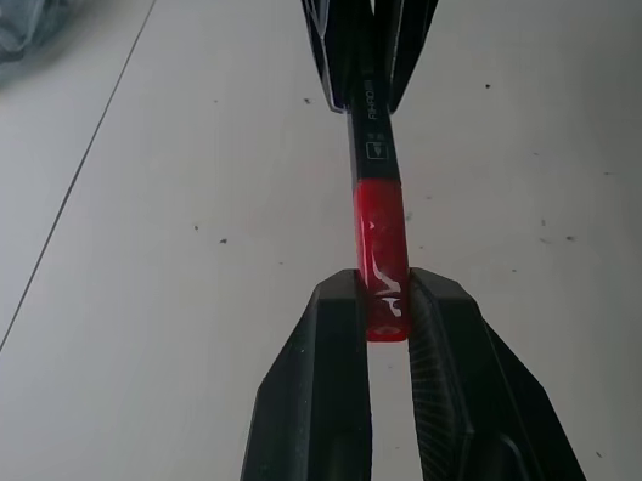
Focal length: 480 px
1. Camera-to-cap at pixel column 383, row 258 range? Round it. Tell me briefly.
10 cm, roughly.
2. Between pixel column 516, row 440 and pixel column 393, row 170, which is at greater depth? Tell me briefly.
Pixel column 393, row 170, I'd say.
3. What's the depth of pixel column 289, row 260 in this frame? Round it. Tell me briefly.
It's about 18 cm away.
